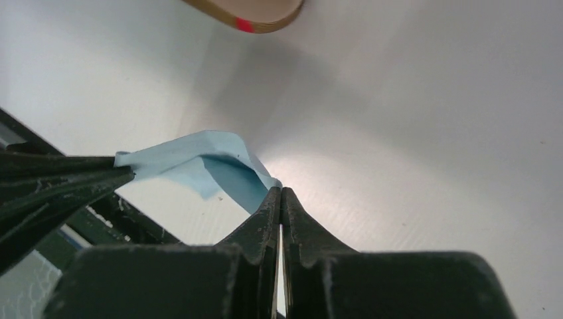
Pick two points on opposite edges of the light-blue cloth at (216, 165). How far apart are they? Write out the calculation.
Actual span ≈ 7.5 cm
Edges: (151, 147), (280, 184)
Span in pixels = √((280 − 151)² + (184 − 147)²) = 134 px
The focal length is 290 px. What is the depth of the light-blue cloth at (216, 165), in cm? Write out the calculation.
Depth = focal length × actual span ÷ span in pixels = 290 × 7.5 ÷ 134 = 16.2 cm
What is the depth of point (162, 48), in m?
0.246
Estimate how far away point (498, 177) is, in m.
0.178
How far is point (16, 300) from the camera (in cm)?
42.3
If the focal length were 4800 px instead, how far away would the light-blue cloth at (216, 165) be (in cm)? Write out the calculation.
Depth = focal length × actual span ÷ span in pixels = 4800 × 7.5 ÷ 134 = 268.7 cm
